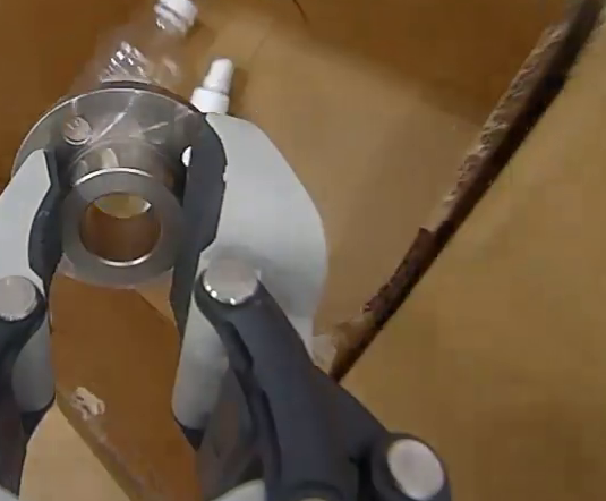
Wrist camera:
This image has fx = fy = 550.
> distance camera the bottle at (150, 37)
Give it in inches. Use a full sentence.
By my estimate, the bottle at (150, 37) is 14.9 inches from the camera.
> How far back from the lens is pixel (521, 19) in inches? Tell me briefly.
Looking through the camera, pixel (521, 19) is about 8.8 inches away.
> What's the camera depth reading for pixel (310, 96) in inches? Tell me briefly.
Pixel (310, 96) has a depth from the camera of 14.7 inches.
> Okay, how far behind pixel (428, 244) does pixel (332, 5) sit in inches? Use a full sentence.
The offset in depth of pixel (332, 5) relative to pixel (428, 244) is 4.2 inches.
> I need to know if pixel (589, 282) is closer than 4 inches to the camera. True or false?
False
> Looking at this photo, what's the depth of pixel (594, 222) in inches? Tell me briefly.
The distance between the lens and pixel (594, 222) is 6.1 inches.
